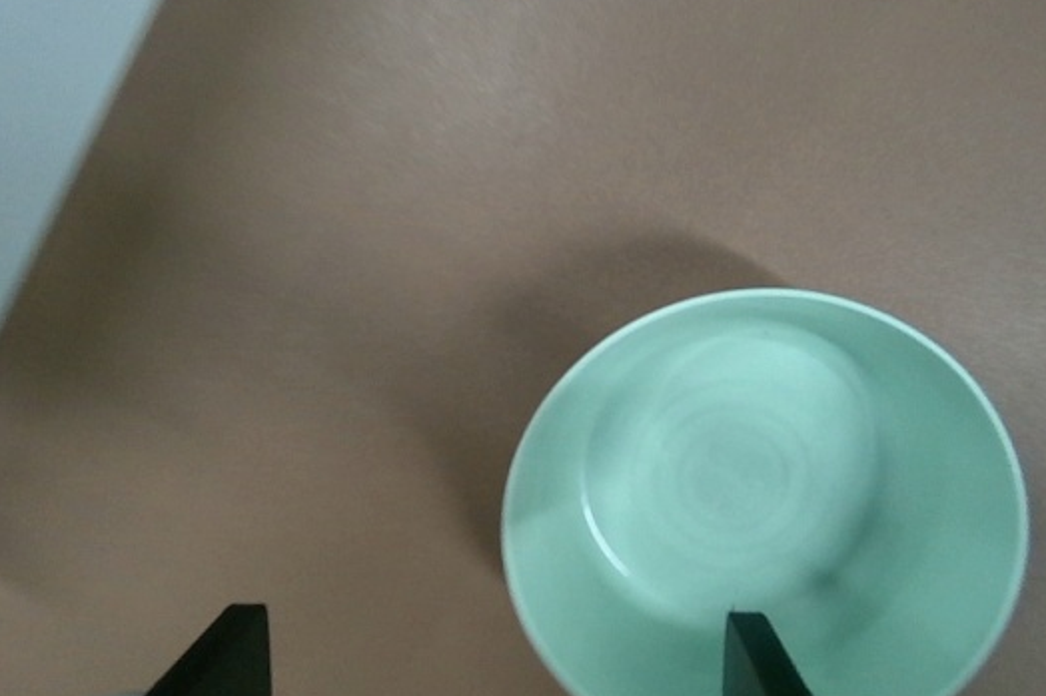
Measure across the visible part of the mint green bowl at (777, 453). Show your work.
Actual size ≈ 12.3 cm
Opposite edges: (507, 579), (1017, 464)
Size in the image = √((1017 - 507)² + (579 - 464)²) = 523 px
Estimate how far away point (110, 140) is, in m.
0.225
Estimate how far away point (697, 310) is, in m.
0.188
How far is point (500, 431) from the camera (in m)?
0.232
